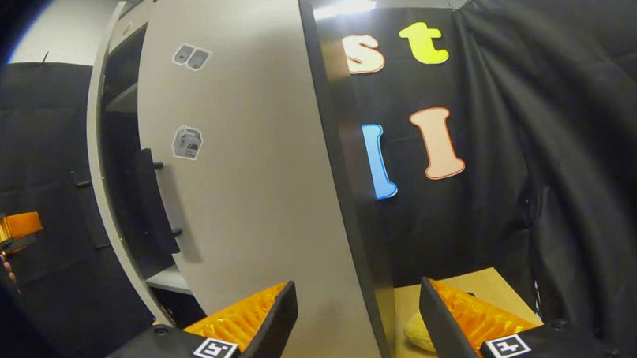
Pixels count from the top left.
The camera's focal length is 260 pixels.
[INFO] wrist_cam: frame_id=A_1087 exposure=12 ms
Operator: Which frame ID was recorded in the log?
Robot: The recorded frame ID was A_1087.
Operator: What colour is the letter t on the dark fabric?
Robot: Yellow
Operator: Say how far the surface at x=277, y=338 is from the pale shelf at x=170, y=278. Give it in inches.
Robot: approx. 20.1 inches
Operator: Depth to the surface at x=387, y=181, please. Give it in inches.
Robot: approx. 34.5 inches
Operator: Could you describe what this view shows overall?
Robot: A large pale cabinet panel with a dark handle fills much of the view, with shelving visible in the gap to its left. Dark fabric hangs behind it, decorated on the right with cut-out letter shapes. The two fingers of a gripper reach in from the bottom edge.
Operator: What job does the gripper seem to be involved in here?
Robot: Possibly opening or closing a cabinet
